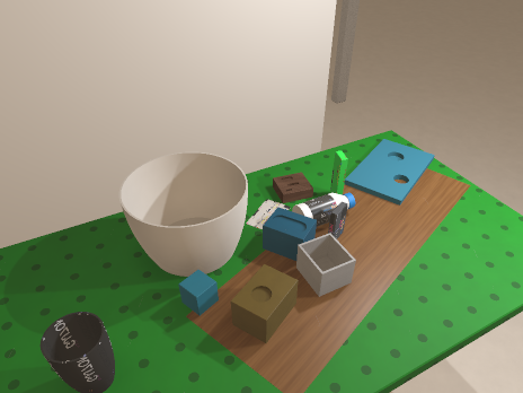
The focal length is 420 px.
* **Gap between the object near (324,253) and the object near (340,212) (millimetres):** 30 millimeters
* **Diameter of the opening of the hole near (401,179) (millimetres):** 33 millimeters
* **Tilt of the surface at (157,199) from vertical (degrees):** 12°
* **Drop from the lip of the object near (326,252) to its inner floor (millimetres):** 50 millimeters
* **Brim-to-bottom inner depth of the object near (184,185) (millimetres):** 127 millimeters
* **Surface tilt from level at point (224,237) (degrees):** 82°
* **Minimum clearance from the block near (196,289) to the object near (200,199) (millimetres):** 12 millimeters
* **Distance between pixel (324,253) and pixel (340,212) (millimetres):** 76 millimeters
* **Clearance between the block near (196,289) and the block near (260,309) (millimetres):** 46 millimeters
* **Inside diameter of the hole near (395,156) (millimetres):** 37 millimeters
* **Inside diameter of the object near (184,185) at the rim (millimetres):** 193 millimeters
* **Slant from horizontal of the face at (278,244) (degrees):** 90°
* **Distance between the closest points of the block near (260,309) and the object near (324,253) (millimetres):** 39 millimeters
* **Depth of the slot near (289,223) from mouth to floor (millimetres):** 4 millimeters
